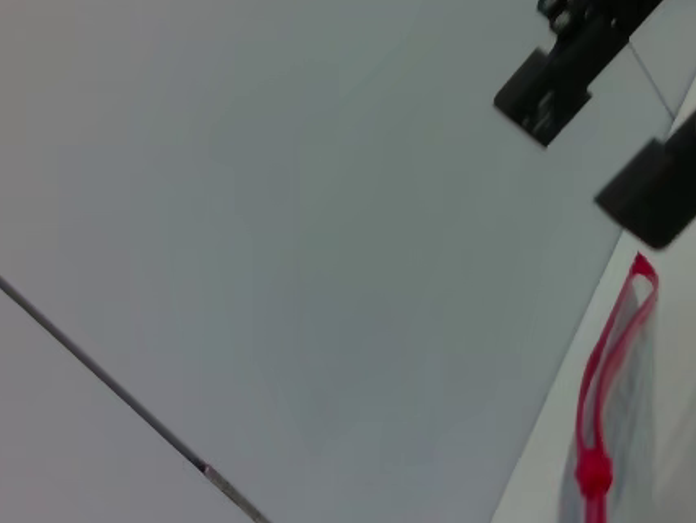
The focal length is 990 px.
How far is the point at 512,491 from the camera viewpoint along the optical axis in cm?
55.3

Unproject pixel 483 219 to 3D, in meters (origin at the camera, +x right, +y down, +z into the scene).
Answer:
(0.077, -0.024, 0.564)

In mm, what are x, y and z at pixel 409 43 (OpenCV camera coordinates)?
(33, -117, 528)

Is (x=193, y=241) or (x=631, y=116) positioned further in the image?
(x=631, y=116)

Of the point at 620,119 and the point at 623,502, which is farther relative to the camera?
the point at 620,119

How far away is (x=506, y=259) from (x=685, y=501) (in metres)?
0.169

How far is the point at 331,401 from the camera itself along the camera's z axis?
471 millimetres

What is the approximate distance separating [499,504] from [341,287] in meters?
0.166

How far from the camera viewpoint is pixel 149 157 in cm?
40.5

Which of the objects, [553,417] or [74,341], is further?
[553,417]

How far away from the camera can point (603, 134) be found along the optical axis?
0.662 meters

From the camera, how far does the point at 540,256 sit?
0.601m

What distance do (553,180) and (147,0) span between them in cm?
30.2

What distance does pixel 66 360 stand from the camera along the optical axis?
374 mm

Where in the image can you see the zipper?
(594, 471)

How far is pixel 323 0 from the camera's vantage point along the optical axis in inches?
19.01

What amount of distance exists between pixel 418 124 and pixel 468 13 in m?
0.085

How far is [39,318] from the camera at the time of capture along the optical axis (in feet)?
1.209
